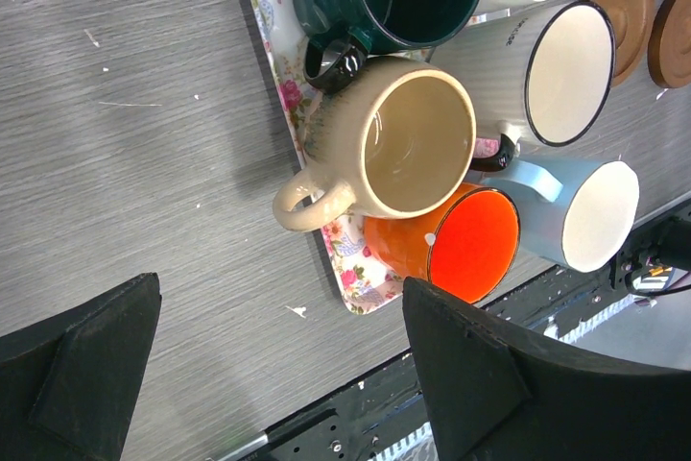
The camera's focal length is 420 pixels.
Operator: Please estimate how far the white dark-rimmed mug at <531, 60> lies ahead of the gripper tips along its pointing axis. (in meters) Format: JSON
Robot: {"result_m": 0.155}
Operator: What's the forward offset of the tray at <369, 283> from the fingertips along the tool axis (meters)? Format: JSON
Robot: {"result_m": 0.122}
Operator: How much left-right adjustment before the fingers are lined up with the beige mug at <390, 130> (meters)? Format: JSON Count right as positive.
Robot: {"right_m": 0.077}
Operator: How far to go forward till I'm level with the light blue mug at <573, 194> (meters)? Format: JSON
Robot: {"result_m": 0.116}
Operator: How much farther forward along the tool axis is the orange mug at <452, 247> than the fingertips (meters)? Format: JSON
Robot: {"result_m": 0.090}
